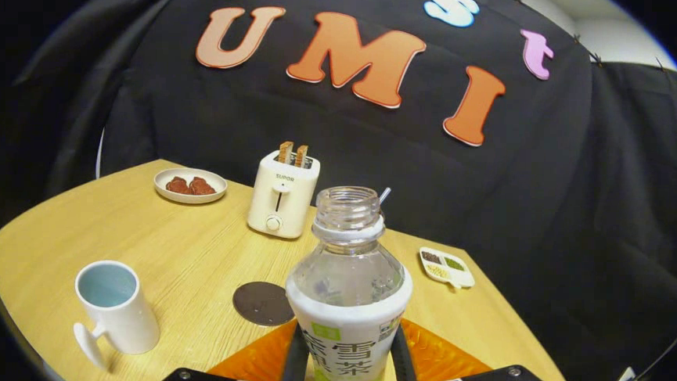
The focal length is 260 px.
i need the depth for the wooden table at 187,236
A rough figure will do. 42 cm
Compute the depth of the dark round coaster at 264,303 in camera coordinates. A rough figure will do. 31 cm
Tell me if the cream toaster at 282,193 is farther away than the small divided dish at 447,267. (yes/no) No
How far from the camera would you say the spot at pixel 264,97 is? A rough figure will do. 74 cm
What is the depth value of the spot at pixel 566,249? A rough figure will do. 66 cm
